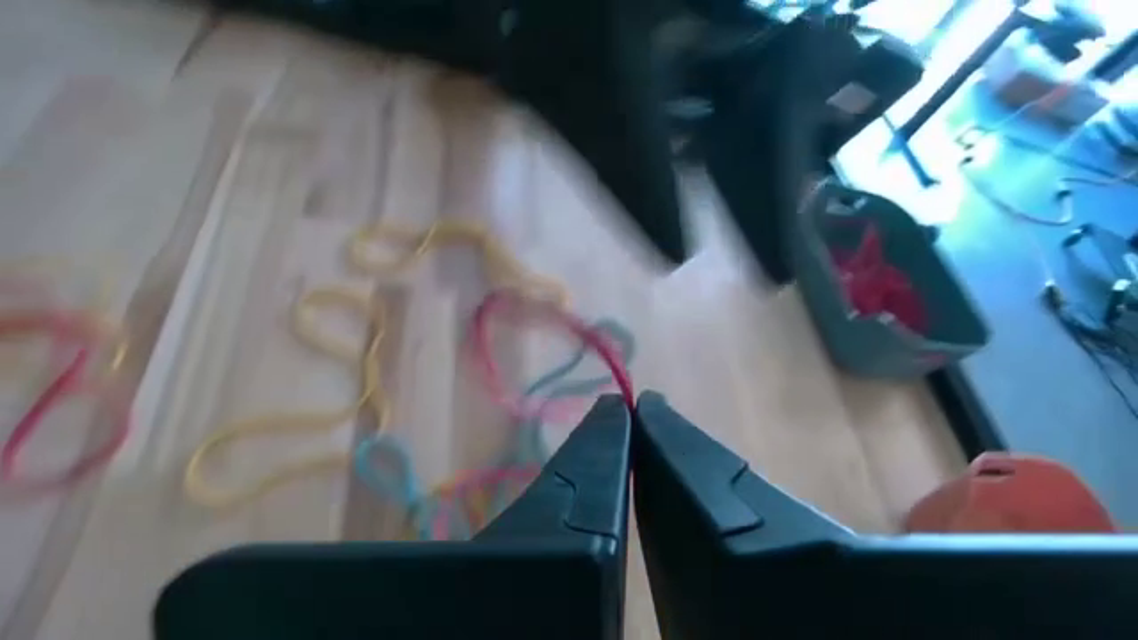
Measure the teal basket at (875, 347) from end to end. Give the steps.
Physical span: about 16.1 cm
Opposite edges: (828, 182), (924, 373)
Apparent span = sqrt((924 - 828)^2 + (373 - 182)^2) = 214 px
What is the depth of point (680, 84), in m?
0.188
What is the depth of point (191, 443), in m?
0.236
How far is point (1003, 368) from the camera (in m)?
2.081
